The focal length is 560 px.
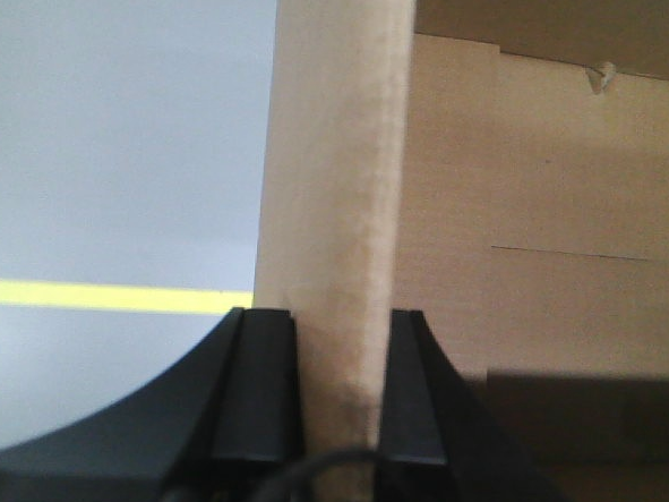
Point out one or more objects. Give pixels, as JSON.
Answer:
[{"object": "grey floor", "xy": [113, 120]}]

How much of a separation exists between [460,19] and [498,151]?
85mm

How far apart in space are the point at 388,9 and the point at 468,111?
0.287 meters

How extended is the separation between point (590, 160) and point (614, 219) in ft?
0.141

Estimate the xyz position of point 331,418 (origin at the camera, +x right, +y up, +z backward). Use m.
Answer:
(0.000, -0.024, -0.082)

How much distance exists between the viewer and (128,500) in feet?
0.175

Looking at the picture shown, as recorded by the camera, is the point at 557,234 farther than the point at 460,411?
Yes

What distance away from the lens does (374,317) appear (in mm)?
76

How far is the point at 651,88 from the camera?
0.403 metres

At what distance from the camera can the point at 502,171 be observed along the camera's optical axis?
1.166 feet

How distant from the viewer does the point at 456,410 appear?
0.269ft

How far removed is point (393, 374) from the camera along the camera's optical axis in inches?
3.44

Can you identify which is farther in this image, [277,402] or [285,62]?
[285,62]

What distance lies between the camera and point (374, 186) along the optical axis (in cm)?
7.7

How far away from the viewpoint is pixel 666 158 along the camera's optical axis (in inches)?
15.81

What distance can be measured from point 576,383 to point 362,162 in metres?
0.334

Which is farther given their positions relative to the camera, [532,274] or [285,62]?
[532,274]

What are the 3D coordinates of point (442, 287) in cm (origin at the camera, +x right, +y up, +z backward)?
(6.5, -2.2, -33.9)
